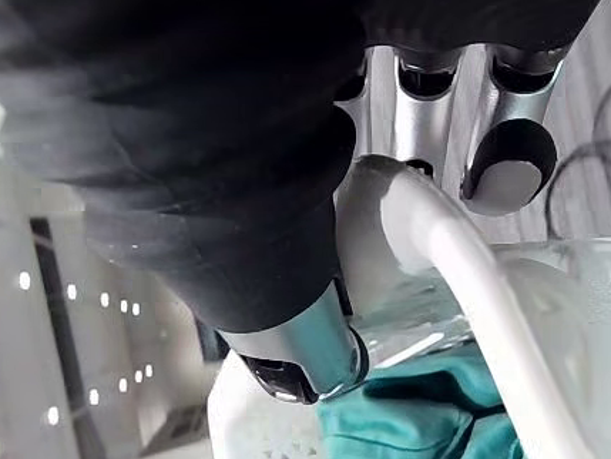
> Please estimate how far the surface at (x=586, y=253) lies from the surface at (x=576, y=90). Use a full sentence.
A string stretched from the surface at (x=586, y=253) to the surface at (x=576, y=90) would measure 93.4 centimetres.
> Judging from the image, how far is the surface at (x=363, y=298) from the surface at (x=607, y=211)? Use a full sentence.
Between the surface at (x=363, y=298) and the surface at (x=607, y=211), the distance is 91.6 centimetres.
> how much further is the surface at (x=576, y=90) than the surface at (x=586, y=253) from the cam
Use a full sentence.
The distance from the camera to the surface at (x=576, y=90) minus the distance to the surface at (x=586, y=253) comes out to 75.3 centimetres.
